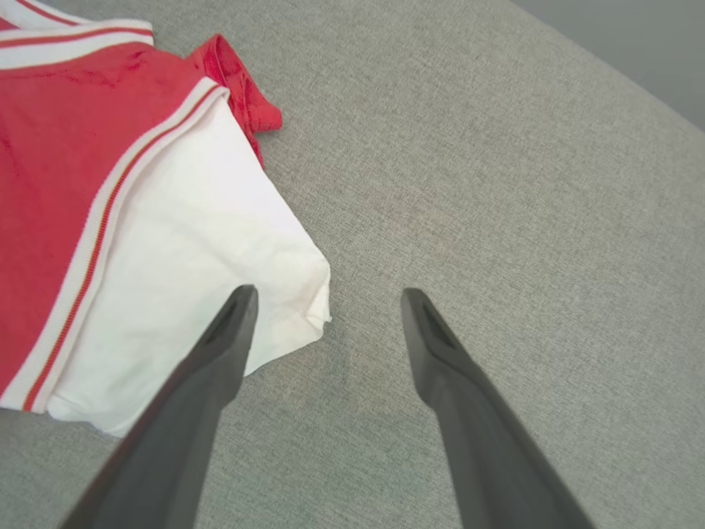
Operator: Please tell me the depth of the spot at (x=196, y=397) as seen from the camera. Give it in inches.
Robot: 2.6 inches
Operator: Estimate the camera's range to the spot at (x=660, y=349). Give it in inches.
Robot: 9.2 inches
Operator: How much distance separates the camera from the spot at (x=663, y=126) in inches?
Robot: 10.6 inches
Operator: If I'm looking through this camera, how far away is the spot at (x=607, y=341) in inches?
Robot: 8.9 inches
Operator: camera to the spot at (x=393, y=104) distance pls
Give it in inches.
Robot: 8.5 inches
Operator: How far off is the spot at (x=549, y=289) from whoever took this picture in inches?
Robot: 8.7 inches
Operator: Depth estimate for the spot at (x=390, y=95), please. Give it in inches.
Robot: 8.5 inches
